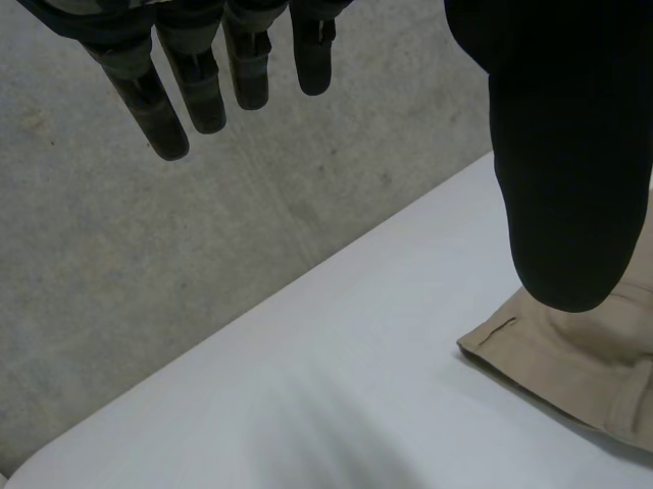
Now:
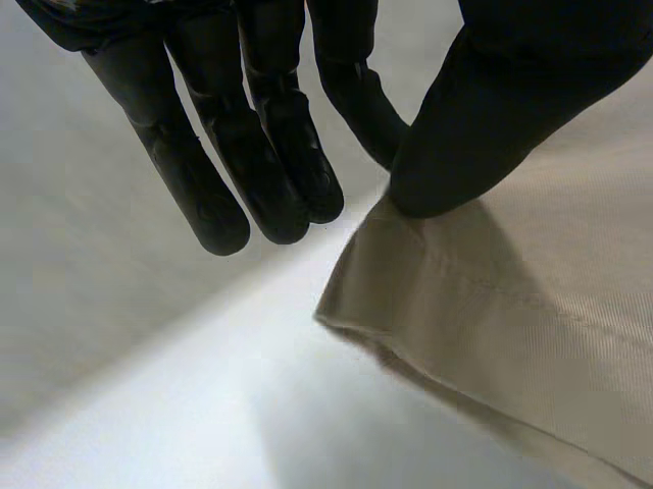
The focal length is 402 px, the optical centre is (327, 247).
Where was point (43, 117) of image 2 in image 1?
[113, 175]
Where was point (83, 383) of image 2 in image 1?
[135, 387]
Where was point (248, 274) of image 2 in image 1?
[269, 298]
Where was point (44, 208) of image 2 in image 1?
[111, 246]
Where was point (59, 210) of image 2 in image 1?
[122, 248]
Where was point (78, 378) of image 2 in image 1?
[131, 382]
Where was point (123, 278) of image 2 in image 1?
[169, 302]
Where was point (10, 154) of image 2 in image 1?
[88, 205]
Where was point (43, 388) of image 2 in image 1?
[104, 390]
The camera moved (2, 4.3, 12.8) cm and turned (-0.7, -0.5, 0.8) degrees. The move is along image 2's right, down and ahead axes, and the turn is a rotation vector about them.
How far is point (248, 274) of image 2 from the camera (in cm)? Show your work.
Same point in image 1: (269, 298)
Lens distortion: small
Without the rotation = (269, 298) rotated by (0.7, 0.5, -0.8) degrees = (273, 294)
Shift in x = 273 - 248 = 25 px
Pixels from centre = 273 - 327 = -54 px
Depth = (focal length × move right - pixels from centre × move ahead) / shift = (402 × 2 - (-54) × 12.8) / 25 = (804 - (-691.2)) / 25 = 1495.2 / 25 = 59.8 cm
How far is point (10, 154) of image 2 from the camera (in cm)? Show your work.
Same point in image 1: (88, 205)
Lens distortion: small
Without the rotation = (88, 205) rotated by (0.7, 0.5, -0.8) degrees = (92, 204)
Shift in x = 92 - 10 = 82 px
Pixels from centre = 92 - 327 = -235 px
Depth = (focal length × move right - pixels from centre × move ahead) / shift = (402 × 2 - (-235) × 12.8) / 82 = (804 - (-3008)) / 82 = 3812 / 82 = 46.5 cm
